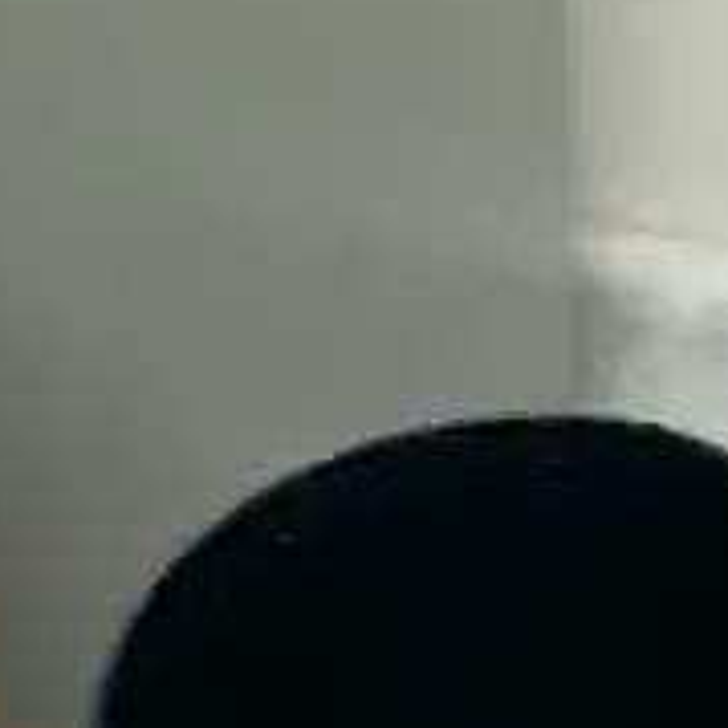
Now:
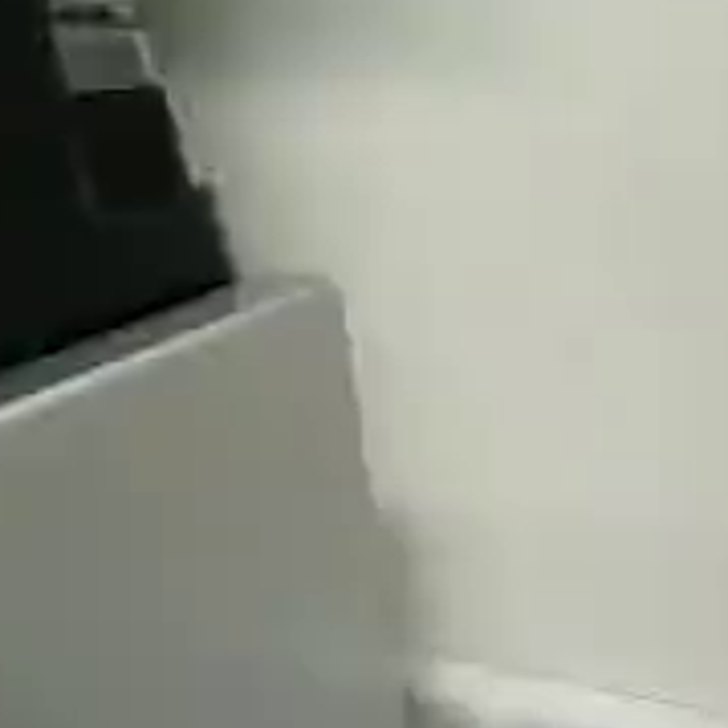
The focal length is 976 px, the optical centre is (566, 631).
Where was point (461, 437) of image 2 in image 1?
out of view
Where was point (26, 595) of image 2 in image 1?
out of view
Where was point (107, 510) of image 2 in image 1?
out of view
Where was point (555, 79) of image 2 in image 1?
out of view
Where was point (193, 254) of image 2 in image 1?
out of view
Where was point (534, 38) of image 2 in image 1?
out of view
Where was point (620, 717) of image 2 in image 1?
out of view
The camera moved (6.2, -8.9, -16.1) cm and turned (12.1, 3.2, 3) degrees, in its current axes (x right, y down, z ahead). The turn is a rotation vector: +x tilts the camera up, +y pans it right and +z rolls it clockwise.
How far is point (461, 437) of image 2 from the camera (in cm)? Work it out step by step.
Match in image 1: out of view, so can't triangulate
Estimated depth ~ 48.9 cm
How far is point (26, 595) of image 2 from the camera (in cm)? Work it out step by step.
Match in image 1: out of view, so can't triangulate
Estimated depth ~ 28.3 cm
